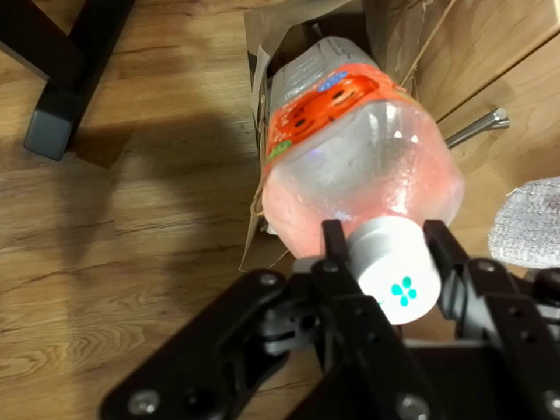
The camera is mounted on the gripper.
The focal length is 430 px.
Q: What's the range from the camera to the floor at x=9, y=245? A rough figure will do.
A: It's 95 cm away.
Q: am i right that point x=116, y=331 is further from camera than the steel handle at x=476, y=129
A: yes
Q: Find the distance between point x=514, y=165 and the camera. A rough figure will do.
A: I'd say 38 cm.
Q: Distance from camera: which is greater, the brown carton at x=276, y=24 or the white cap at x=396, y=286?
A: That would be the brown carton.
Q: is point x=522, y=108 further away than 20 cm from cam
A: yes
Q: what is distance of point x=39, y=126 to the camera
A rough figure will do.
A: Maybe 88 cm.
